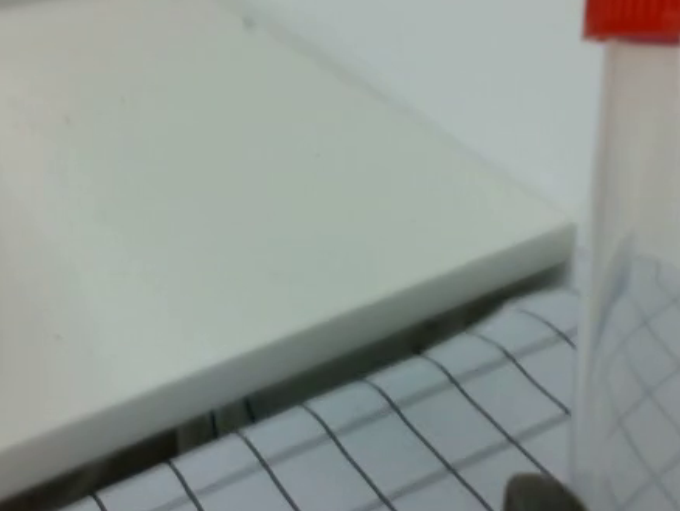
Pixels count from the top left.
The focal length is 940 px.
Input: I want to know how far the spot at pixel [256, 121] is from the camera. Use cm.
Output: approx. 83.8 centimeters
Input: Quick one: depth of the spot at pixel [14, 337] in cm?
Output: approx. 58.2 centimeters
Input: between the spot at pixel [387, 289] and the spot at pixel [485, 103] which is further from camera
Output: the spot at pixel [485, 103]
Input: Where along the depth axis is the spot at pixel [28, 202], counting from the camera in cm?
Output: approx. 71.6 centimeters
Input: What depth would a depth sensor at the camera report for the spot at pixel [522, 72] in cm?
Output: approx. 72.2 centimeters
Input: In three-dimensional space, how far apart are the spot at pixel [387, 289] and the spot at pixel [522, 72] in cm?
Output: approx. 20.9 centimeters
